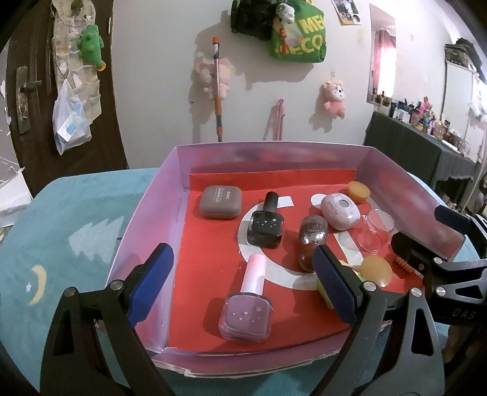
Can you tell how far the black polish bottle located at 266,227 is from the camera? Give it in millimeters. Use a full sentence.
The camera sees the black polish bottle located at 266,227 at a depth of 181 millimeters.
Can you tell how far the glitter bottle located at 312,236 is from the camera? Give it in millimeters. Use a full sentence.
The camera sees the glitter bottle located at 312,236 at a depth of 166 millimeters.
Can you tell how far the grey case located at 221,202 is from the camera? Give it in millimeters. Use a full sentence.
The camera sees the grey case located at 221,202 at a depth of 212 millimeters.
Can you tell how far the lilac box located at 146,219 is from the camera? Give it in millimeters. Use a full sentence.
The camera sees the lilac box located at 146,219 at a depth of 135 millimeters.
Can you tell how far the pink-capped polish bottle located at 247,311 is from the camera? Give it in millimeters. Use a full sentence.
The camera sees the pink-capped polish bottle located at 247,311 at a depth of 110 millimeters.
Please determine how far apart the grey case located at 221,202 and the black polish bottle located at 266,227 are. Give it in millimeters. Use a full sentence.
Measured in 3D, the distance from the grey case located at 221,202 to the black polish bottle located at 266,227 is 62 millimeters.
